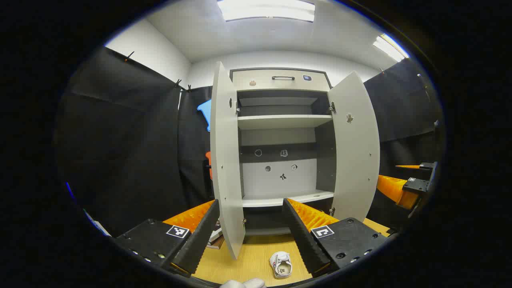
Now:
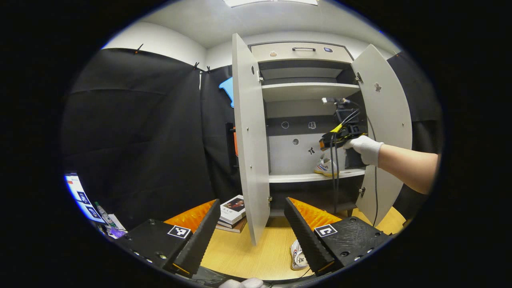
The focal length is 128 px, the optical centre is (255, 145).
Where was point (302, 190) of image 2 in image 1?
[276, 211]
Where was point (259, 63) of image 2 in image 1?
[238, 92]
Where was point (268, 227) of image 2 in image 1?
[245, 244]
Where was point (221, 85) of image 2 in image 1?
[199, 107]
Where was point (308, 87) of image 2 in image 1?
[282, 118]
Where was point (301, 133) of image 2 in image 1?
[273, 160]
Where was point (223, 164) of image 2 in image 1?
[198, 187]
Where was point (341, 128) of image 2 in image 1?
moved
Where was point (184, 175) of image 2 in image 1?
[160, 195]
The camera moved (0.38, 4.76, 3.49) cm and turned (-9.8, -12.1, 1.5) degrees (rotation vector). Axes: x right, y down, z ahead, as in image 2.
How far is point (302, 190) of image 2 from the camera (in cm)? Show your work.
In image 1: (276, 211)
Lens distortion: too large to triangulate
Estimated depth ≈ 69.3 cm
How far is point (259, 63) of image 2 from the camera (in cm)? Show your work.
In image 1: (238, 92)
Lens distortion: too large to triangulate
Estimated depth ≈ 46.2 cm
